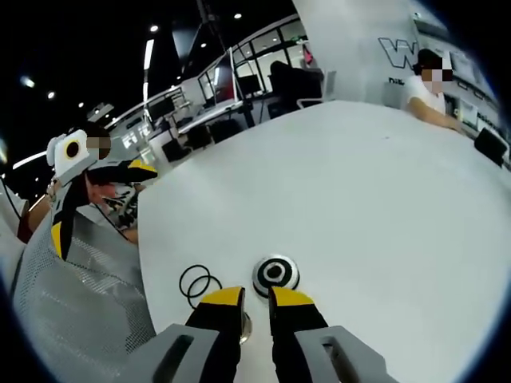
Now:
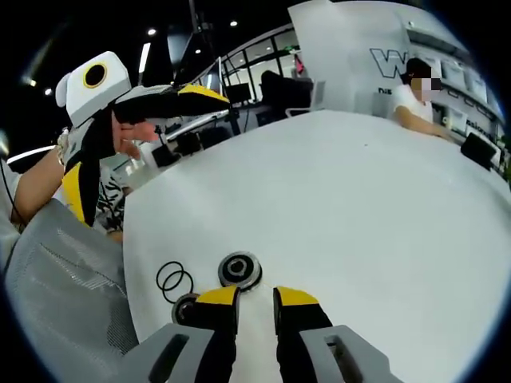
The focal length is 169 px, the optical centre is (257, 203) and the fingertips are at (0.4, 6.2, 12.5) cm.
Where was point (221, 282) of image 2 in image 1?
[255, 287]
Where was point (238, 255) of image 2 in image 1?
[273, 259]
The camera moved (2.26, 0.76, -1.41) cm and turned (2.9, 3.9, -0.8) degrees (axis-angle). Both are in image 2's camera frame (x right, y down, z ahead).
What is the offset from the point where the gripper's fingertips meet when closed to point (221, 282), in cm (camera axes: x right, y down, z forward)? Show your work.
In image 1: (255, 287)
Lens distortion: too large to triangulate
Depth by eye ≈ 14.7 cm
Right of the camera ≈ -3.4 cm
Down from the camera ≈ 7.5 cm
Offset = (right, down, depth) − fingertips = (-3.4, 7.5, 14.7) − (0.4, 6.2, 12.5) = (-3.8, 1.3, 2.2) cm
Between the fingers? no
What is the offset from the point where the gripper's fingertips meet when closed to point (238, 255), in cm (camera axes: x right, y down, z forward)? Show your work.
In image 1: (273, 259)
Lens distortion: small
Corrected for the turn = (273, 259) rotated by (-2.9, -3.9, 0.8) degrees = (261, 269)
Shift in x = 261 − 238 = 23 px
Pixels from centre = 261 − 257 = 4 px
Depth = (focal length × move right − pixels from centre × move ahead) ÷ shift = (169 × 2.26 − 4 × (-1.41)) ÷ 23 = (381.94 − (-5.64)) ÷ 23 = 387.58 ÷ 23 = 16.9 cm
Right of the camera ≈ -2.0 cm
Down from the camera ≈ 5.4 cm
Offset = (right, down, depth) − fingertips = (-2.0, 5.4, 16.9) − (0.4, 6.2, 12.5) = (-2.4, -0.8, 4.4) cm
Between the fingers? no
